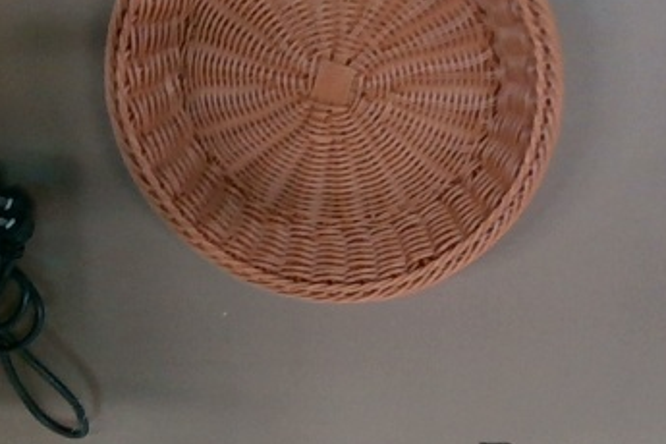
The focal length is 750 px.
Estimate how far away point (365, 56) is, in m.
0.510
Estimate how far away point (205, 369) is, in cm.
61.9
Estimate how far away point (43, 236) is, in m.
0.592
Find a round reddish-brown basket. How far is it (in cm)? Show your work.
Location: (334, 47)
Edges: (107, 75), (558, 75)
Apparent size = 558 − 107 = 451 px
Physical size ≈ 28.9 cm
Distance = focal length × physical size ÷ apparent size = 750 × 28.9 ÷ 451 = 48.1 cm
